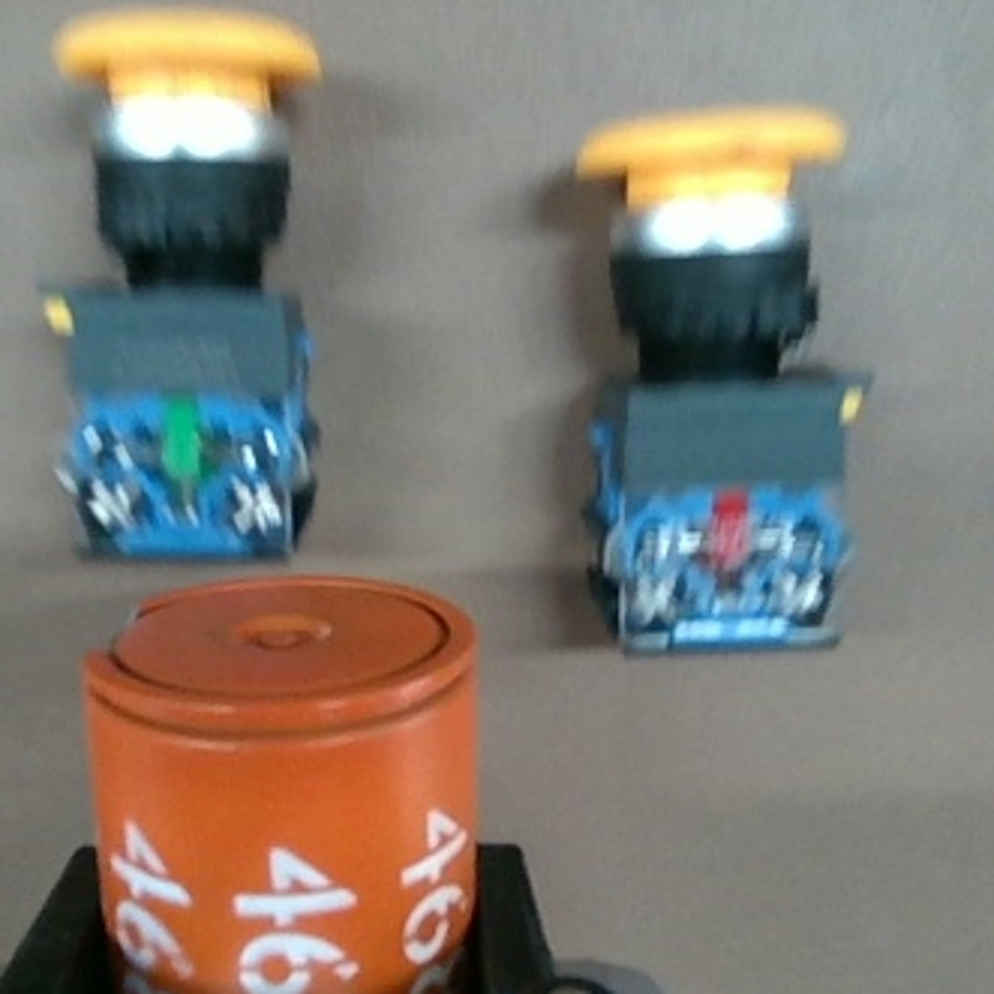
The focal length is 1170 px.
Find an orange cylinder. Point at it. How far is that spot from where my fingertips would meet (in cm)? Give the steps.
Where the fingertips would meet: pixel (300, 909), depth ≈ 16.4 cm
Orange cylinder: pixel (280, 719), depth ≈ 11.2 cm
Ahead = object depth - fingertip depth = 11.2 - 16.4 = -5.2 cm
Right of the fingertips ≈ 0.1 cm
Down from the fingertips ≈ -3.8 cm
Total distance = sqrt(ahead^2 + right^2 + down^2) = sqrt((-5.2)^2 + 0.1^2 + (-3.8)^2) = 6.4 cm
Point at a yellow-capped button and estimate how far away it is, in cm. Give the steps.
Position in the image: (145, 52)
Edge pixels: (55, 44), (318, 66)
Apparent size = sqrt((318 - 55)^2 + (66 - 44)^2) = 264 px
Real size ≈ 3.7 cm
Distance = focal length * real size / apparent size = 1170 * 3.7 / 264 = 16.4 cm
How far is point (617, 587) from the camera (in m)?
0.175
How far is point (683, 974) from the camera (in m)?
0.206
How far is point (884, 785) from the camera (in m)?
0.202
